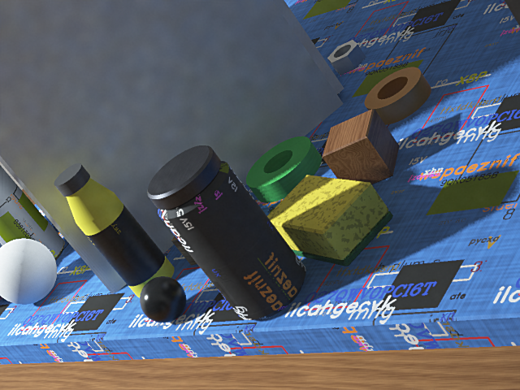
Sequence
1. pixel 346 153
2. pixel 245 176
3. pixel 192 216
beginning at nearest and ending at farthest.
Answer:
pixel 192 216
pixel 346 153
pixel 245 176

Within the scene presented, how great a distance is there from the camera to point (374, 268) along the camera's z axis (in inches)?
38.63

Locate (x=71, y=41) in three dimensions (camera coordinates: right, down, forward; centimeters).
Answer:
(-16.7, -13.7, 114.7)

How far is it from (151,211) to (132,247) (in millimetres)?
70

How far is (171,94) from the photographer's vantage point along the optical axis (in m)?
1.191

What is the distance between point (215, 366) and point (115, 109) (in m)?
1.205

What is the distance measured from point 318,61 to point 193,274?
0.248m

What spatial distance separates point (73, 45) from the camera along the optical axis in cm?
114.9

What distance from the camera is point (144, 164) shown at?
1198 millimetres

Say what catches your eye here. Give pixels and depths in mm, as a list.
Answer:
- bottle (113, 229): 1140 mm
- nut (346, 57): 1299 mm

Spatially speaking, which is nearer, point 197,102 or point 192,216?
point 192,216

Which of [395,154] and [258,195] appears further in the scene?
[258,195]

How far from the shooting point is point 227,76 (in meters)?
1.206

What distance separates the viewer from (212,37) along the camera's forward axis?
1.192 meters

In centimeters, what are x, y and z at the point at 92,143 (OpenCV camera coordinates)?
(-15.3, -4.7, 117.6)

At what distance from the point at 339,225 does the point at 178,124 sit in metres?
0.261

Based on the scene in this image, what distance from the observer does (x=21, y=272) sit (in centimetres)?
127.1

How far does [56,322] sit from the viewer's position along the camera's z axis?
1.245 m
